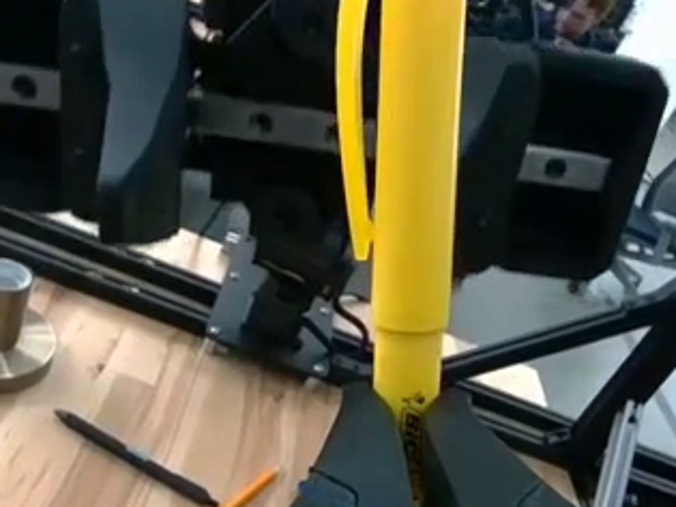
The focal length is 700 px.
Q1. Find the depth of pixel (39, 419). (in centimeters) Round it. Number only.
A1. 53

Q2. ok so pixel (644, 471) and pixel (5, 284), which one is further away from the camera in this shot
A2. pixel (644, 471)

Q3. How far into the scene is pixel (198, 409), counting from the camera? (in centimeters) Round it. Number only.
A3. 60

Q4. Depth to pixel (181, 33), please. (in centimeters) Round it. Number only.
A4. 16

